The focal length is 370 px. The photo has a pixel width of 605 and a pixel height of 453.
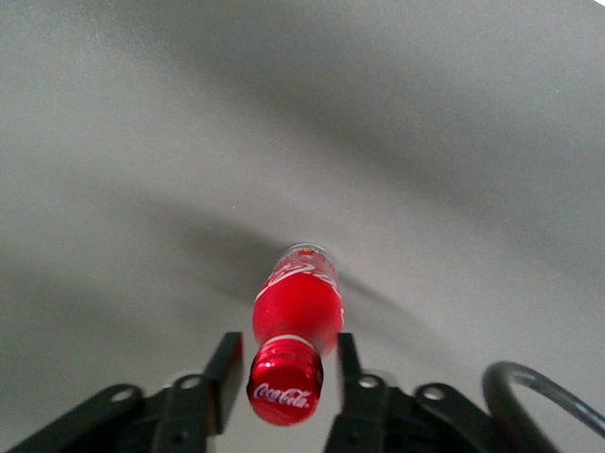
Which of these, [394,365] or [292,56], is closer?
[292,56]

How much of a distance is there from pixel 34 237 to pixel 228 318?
7.03 inches

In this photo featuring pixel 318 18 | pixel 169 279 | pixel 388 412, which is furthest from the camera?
pixel 169 279

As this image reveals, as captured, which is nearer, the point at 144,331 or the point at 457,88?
the point at 457,88

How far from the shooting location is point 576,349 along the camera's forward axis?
31.2cm

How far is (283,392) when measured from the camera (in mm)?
119

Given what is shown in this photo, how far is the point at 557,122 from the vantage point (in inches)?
11.46

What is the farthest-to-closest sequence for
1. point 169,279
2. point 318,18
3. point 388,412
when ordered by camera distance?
1. point 169,279
2. point 318,18
3. point 388,412

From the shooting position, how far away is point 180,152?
298mm

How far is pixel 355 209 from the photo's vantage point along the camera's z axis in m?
0.301

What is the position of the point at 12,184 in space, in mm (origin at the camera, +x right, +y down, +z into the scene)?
(-246, -36, 302)

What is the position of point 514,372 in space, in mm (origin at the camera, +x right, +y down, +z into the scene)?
(179, 126, 311)

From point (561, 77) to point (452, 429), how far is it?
0.311 metres

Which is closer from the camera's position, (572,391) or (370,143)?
(370,143)

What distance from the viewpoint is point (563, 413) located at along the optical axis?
0.318 metres

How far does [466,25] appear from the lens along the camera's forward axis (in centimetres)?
28.4

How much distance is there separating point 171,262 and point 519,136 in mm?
305

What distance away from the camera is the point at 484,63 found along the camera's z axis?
0.287m

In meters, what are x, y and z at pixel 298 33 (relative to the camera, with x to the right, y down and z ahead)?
(-0.007, -0.153, 0.286)

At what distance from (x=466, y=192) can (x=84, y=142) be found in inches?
12.48

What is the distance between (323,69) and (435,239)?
0.166 metres

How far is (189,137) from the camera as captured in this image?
296 mm

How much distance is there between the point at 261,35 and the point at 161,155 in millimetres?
126
